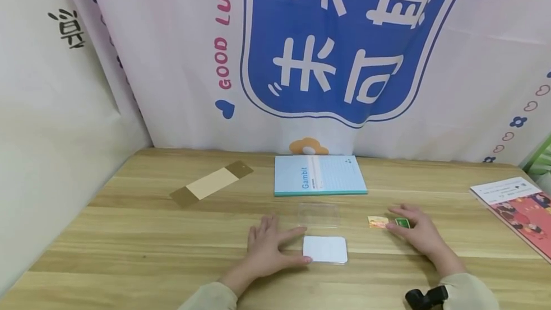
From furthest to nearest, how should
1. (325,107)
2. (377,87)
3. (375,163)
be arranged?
(375,163) > (325,107) > (377,87)

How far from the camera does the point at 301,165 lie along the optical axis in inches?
26.01

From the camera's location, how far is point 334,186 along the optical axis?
602 millimetres

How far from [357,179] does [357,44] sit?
32.5 centimetres

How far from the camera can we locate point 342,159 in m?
0.68

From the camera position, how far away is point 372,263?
0.45 metres

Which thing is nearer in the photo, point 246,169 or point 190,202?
point 190,202

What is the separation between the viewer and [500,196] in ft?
1.82

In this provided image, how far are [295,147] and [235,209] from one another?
9.22 inches

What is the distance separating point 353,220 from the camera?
52.9 centimetres

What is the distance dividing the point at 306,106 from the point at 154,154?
0.40 m

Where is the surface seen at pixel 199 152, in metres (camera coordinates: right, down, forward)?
(-0.192, -0.009, 0.719)

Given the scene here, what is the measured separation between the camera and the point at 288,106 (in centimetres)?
60.1

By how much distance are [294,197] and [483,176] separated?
0.48 metres

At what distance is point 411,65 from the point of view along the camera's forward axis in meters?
0.53

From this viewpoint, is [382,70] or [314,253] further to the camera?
[382,70]

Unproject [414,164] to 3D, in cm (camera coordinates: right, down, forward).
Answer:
(35.7, 2.9, 65.9)

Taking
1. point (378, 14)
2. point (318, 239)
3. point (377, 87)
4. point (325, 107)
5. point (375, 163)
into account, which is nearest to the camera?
point (378, 14)

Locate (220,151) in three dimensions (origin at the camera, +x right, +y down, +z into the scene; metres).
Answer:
(-0.140, -0.010, 0.721)

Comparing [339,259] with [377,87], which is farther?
[377,87]

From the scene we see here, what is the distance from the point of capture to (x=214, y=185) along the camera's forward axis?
24.38 inches

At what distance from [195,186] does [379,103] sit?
0.46 m

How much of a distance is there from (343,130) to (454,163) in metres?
0.33
